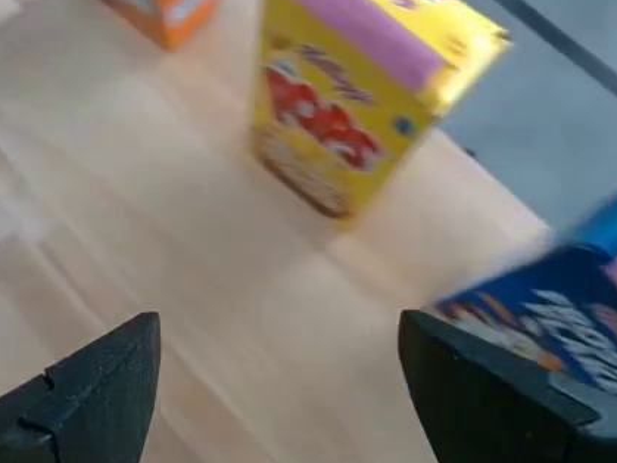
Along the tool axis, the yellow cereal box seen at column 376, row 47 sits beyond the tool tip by 63 millimeters.
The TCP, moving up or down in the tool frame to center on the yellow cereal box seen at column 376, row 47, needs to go 62 millimeters up.
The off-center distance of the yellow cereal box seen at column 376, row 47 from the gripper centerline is 31 millimeters to the right.
